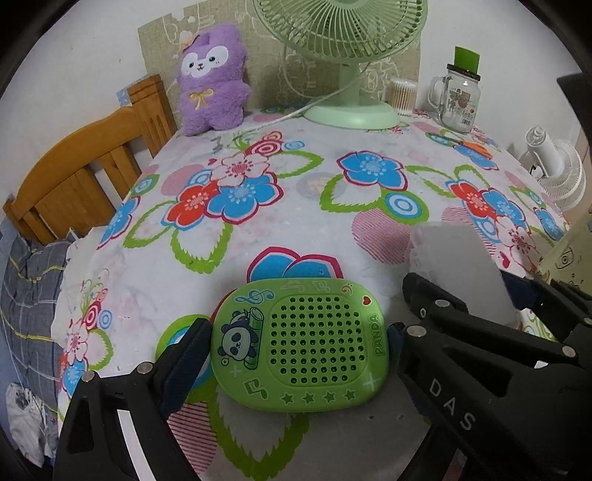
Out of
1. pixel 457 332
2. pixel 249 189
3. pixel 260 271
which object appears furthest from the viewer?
pixel 249 189

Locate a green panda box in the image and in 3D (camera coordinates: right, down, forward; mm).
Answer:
[300,342], at (1, 41, 107)

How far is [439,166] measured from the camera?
8.97 inches

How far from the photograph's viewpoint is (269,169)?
0.23 metres

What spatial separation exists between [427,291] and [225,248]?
140mm

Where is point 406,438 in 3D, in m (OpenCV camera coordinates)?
(0.057, 0.095, 0.081)

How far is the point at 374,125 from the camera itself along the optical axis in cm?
29.2

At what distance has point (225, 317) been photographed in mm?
113

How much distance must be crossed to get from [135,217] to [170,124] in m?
0.30

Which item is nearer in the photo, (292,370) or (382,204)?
(292,370)

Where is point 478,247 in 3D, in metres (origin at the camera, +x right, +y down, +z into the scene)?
(0.118, -0.007, 0.115)

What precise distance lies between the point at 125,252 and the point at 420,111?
1.930ft

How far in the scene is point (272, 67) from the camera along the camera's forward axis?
332 millimetres

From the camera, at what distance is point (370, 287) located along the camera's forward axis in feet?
0.46

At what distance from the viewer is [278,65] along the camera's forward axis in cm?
33.1

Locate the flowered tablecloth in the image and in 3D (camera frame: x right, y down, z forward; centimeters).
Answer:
[259, 229], at (-3.1, -2.2, 17.6)

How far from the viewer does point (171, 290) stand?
14.6 centimetres

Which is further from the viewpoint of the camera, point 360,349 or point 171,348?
point 360,349

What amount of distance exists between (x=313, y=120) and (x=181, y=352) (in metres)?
0.36

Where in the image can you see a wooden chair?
(78,185)
